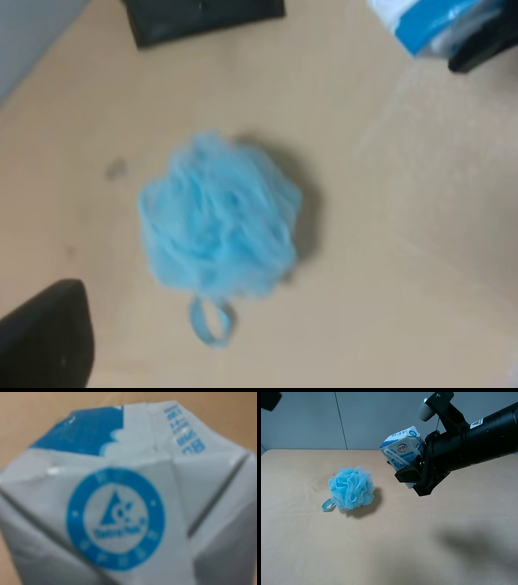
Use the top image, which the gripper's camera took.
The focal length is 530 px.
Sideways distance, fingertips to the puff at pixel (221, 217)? left by 0.052 m
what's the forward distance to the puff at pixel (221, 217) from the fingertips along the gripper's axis around 0.266 m
